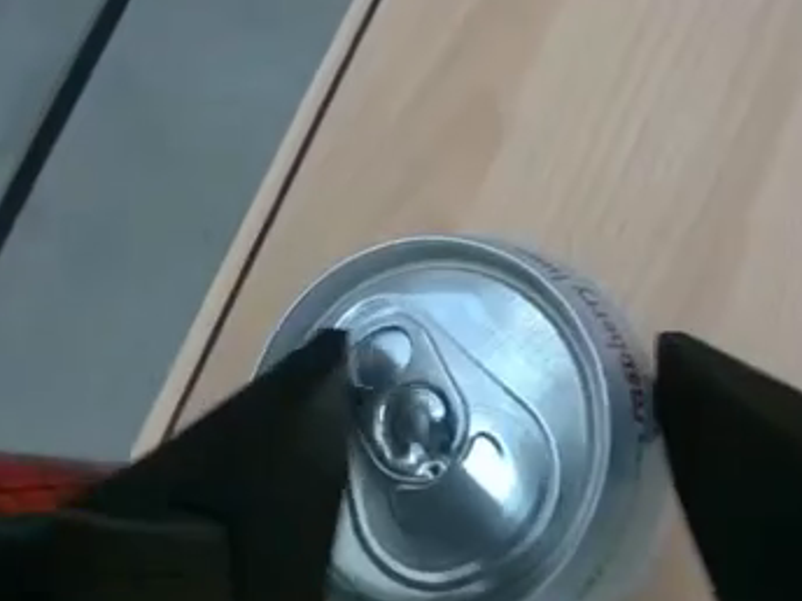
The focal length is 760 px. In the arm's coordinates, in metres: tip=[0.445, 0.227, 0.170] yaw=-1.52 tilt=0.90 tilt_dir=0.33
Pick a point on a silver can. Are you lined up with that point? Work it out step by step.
Silver can: at (509, 495)
Where the gripper would land, going straight down: (505, 368)
Offset right in the image ≈ 0.001 m
Offset up in the image ≈ -0.019 m
Image right, in the arm's axes = (cos(yaw), sin(yaw)) = (cos(-1.52), sin(-1.52)) = (0.051, -0.999)
Image up, in the arm's axes = (-sin(yaw), cos(yaw)) = (0.999, 0.051)
Move = offset right × image right + offset up × image up = 0.001 × (0.051, -0.999) + (-0.019) × (0.999, 0.051) = (-0.019, -0.002) m
Goal = tip + move = (0.445, 0.227) + (-0.019, -0.002) = (0.426, 0.225) m
Length of the move = √((-0.019)² + (-0.002)²) = 0.019 m
Lined up (within 0.02 m)? 0.019 < 0.02, so yes
